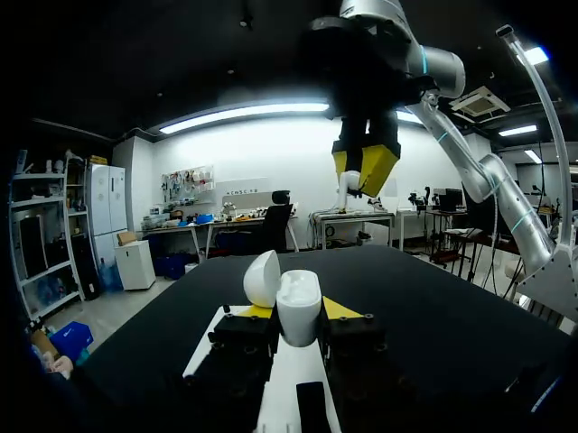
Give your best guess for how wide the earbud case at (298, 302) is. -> 2 centimeters
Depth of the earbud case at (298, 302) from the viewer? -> 9 centimeters
